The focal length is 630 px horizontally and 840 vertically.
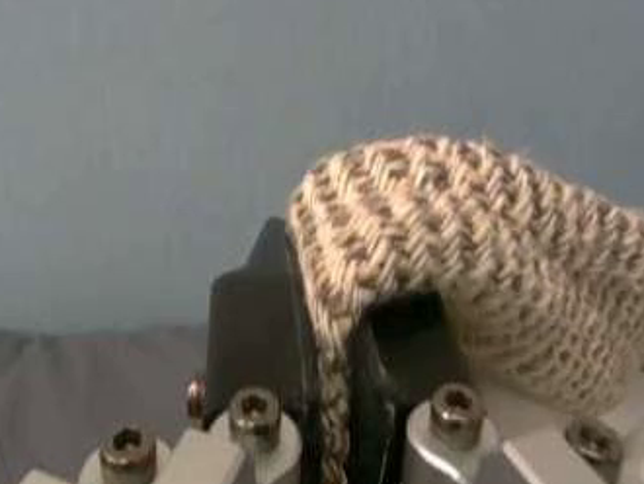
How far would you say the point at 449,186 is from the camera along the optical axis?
0.119 m

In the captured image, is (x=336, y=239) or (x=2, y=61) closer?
(x=336, y=239)

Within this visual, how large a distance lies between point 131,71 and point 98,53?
2.8cm

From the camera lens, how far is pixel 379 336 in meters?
0.105

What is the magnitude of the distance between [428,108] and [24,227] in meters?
0.356

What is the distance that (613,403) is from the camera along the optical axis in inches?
5.65

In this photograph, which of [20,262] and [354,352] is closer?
[354,352]

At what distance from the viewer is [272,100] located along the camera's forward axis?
20.62 inches

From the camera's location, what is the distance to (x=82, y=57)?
19.38 inches

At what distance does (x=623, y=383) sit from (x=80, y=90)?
0.458 m

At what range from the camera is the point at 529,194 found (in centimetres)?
12.0

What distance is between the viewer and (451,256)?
0.376 feet

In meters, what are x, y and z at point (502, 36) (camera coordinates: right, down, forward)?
(0.141, -0.123, 0.529)

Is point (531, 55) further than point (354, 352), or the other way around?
point (531, 55)

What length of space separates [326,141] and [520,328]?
424 mm

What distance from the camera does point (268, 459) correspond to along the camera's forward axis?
88 mm

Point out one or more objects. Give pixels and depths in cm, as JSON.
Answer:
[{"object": "light blue backrest", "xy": [20, 51], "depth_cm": 48.4}]

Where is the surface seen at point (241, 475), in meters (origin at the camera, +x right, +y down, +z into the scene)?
(-0.010, 0.022, 0.079)
